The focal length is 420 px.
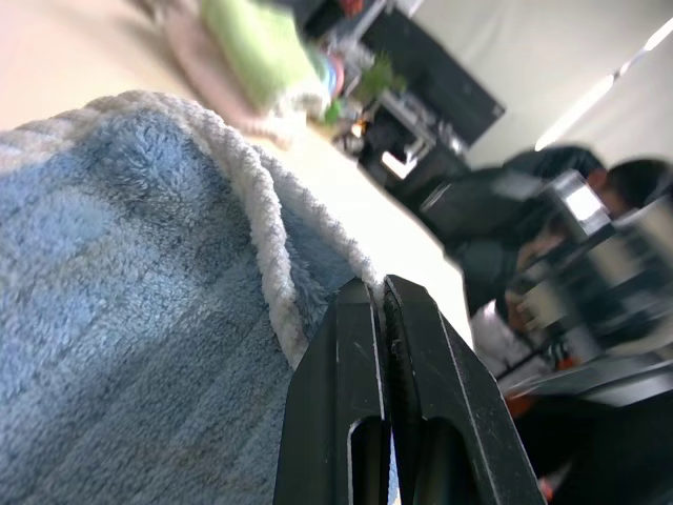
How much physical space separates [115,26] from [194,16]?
72 mm

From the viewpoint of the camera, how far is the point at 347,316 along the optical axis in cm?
7.6

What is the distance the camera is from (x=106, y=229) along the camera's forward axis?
9.9 centimetres

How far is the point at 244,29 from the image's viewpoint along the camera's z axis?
1.257ft

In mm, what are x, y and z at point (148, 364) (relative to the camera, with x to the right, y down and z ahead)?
(-39, 23, 87)

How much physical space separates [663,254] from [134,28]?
46.5 centimetres

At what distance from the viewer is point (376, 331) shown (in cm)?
7.6

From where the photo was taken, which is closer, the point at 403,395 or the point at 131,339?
the point at 403,395

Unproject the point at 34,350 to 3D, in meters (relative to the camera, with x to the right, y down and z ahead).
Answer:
(-0.058, 0.019, 0.079)

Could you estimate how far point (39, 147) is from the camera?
0.340ft

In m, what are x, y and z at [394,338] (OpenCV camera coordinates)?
(0.011, 0.015, 0.074)

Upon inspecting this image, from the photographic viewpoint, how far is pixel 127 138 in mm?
108

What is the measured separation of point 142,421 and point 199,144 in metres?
0.073

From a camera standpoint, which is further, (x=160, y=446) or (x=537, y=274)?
(x=537, y=274)

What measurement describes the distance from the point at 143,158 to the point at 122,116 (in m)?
0.014

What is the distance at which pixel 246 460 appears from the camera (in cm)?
8.4

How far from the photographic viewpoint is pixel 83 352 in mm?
83

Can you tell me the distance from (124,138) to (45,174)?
20mm

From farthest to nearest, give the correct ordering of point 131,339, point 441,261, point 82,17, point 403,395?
point 441,261 > point 82,17 > point 131,339 > point 403,395

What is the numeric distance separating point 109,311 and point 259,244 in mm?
37

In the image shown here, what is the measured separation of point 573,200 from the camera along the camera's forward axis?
172 millimetres

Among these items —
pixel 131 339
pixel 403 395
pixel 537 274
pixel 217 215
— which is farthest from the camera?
pixel 537 274
